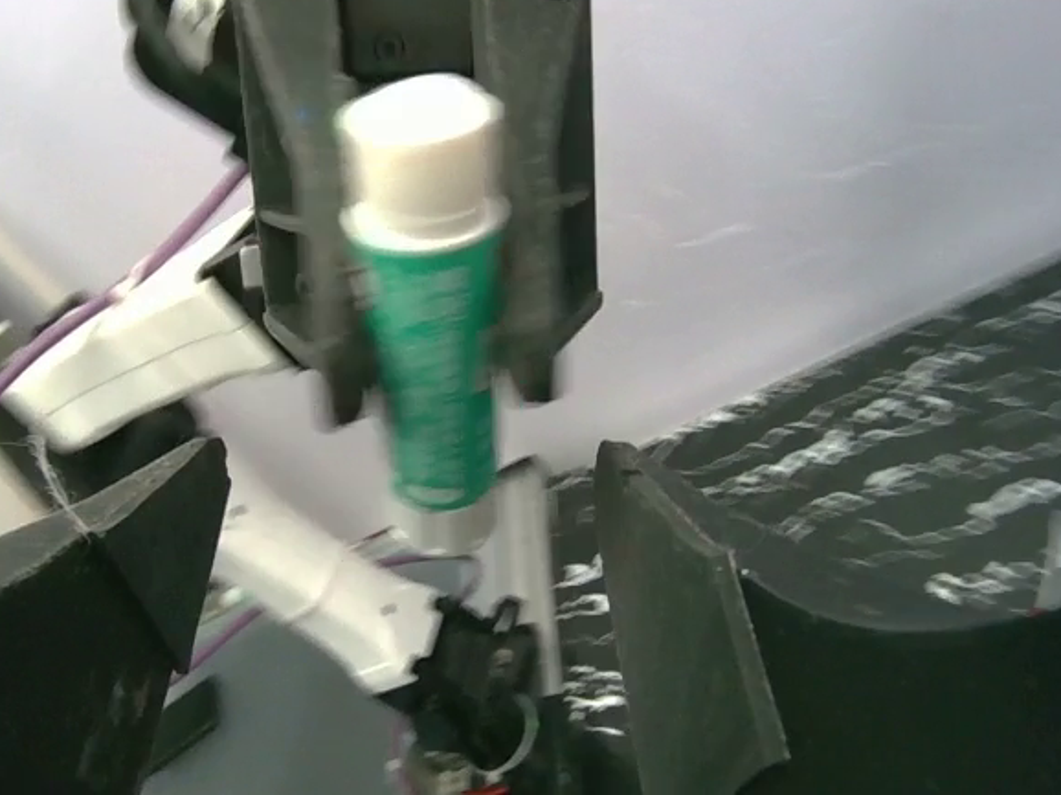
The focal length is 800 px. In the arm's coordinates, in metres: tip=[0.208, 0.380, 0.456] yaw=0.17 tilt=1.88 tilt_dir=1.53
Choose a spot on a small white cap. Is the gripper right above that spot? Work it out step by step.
Small white cap: pixel (421, 125)
Where the gripper would land: below the image
Error right in the image ≈ 0.039 m
Error up in the image ≈ -0.023 m (measured in the arm's xy plane; from this camera angle, the point appears above the landing spot)
Image right, in the arm's axes = (cos(yaw), sin(yaw)) = (cos(0.17), sin(0.17)) = (0.986, 0.169)
Image up, in the arm's axes = (-sin(yaw), cos(yaw)) = (-0.169, 0.986)
Move = error right × image right + error up × image up = 0.039 × (0.986, 0.169) + (-0.023) × (-0.169, 0.986) = (0.042, -0.016) m
Goal = tip + move = (0.208, 0.380) + (0.042, -0.016) = (0.250, 0.364) m
Distance to move = √(0.042² + (-0.016)²) = 0.045 m
Lined up (within 0.02 m)? 0.045 ≥ 0.02, so no
